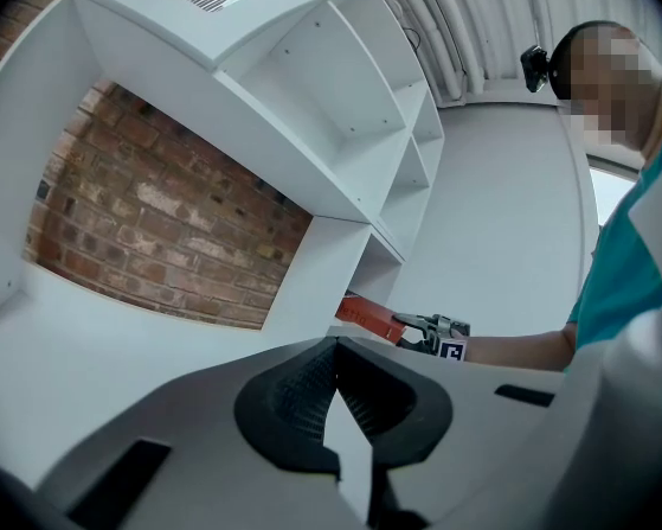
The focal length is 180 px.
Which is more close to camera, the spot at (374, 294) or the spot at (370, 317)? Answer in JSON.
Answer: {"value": "spot at (370, 317)"}
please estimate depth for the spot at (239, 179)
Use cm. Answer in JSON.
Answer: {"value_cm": 44.7}
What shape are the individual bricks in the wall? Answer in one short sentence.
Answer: The bricks are rectangular.
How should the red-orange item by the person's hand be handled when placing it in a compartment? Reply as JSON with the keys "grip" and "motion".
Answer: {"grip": "firm but gentle", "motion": "slow, keeping clear of the edges"}
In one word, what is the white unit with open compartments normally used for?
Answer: Storage
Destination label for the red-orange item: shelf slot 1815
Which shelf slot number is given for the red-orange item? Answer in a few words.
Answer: Shelf slot 1815
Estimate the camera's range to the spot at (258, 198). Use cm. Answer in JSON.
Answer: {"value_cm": 50.3}
